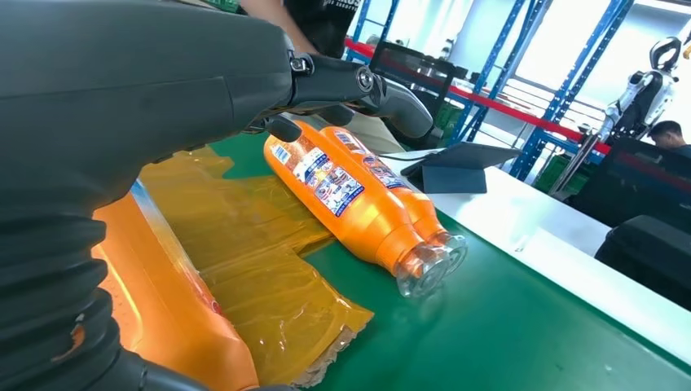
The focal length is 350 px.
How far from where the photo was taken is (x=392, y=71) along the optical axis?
204.2 centimetres
